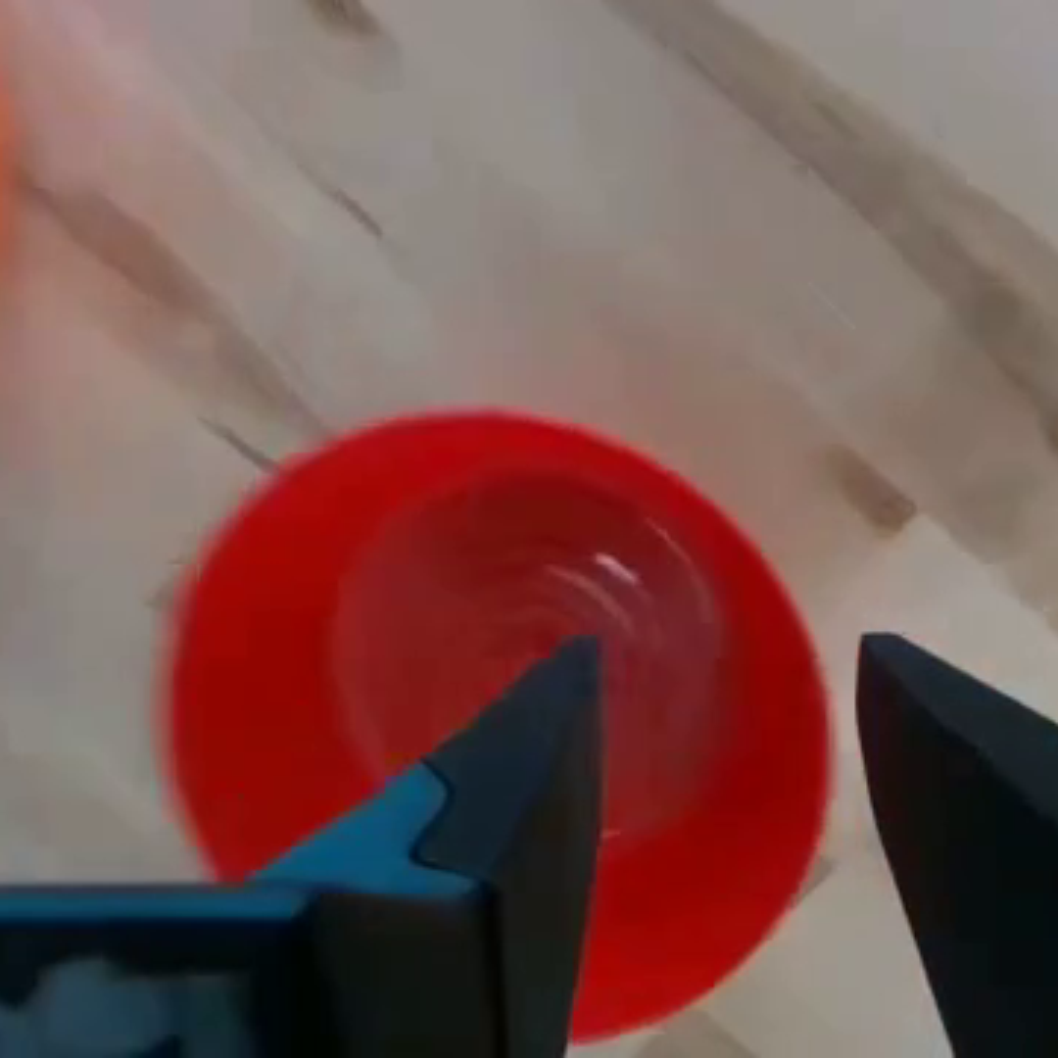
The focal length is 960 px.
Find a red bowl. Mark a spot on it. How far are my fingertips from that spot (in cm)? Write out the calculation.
Where the fingertips would meet: at (755, 689), depth ≈ 10.9 cm
Red bowl: at (324, 598), depth ≈ 19.5 cm
Ahead = object depth - fingertip depth = 19.5 - 10.9 = 8.6 cm
Right of the fingertips ≈ -7.9 cm
Down from the fingertips ≈ -0.4 cm
Total distance = sqrt(ahead^2 + right^2 + down^2) = sqrt(8.6^2 + (-7.9)^2 + (-0.4)^2) = 11.7 cm
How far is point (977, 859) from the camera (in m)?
0.08
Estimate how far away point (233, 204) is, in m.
0.20
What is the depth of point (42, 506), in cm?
21.2
